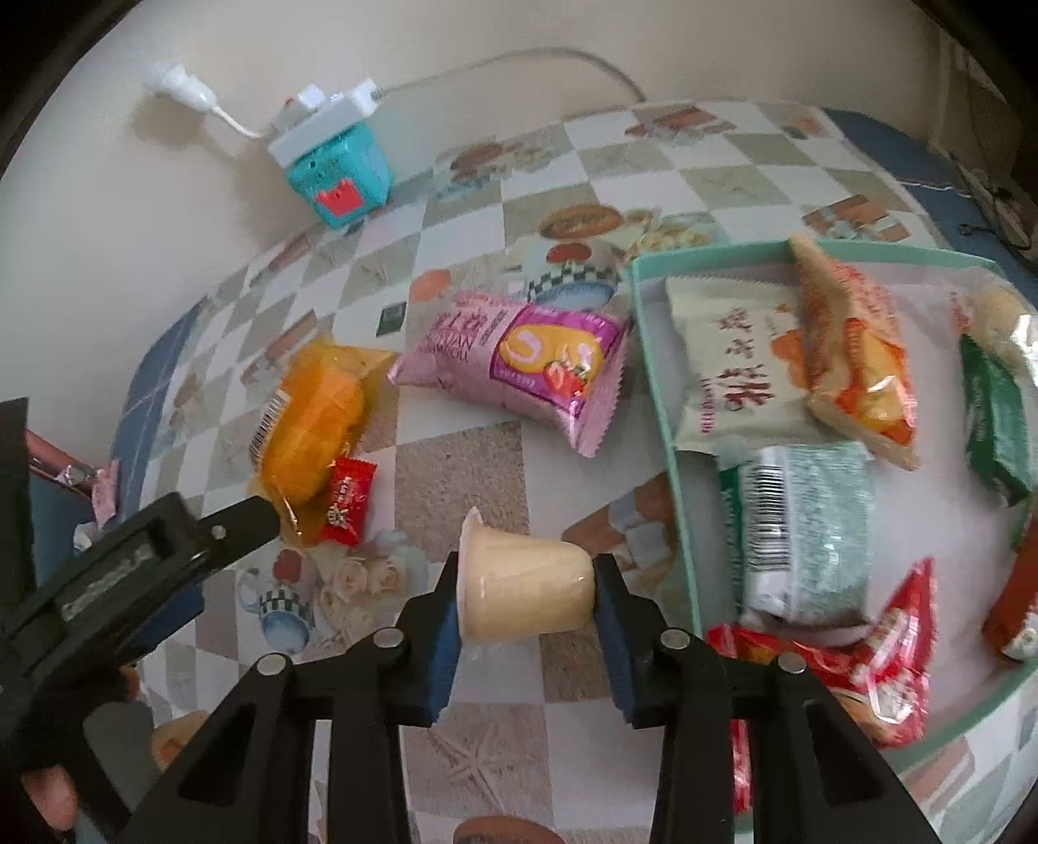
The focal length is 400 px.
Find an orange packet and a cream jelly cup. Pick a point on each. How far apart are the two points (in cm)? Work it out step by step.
Orange packet: at (311, 422), depth ≈ 17.8 cm
Cream jelly cup: at (524, 587), depth ≈ 10.3 cm
Gap across the image ≈ 11.9 cm
Depth gap = 17.8 − 10.3 = 7.5 cm
Total distance = √(gap across the image² + depth gap²) = √(11.9² + 7.5²) = 14.1 cm
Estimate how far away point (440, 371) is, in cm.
17.4
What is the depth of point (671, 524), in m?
0.148
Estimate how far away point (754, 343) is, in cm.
14.0
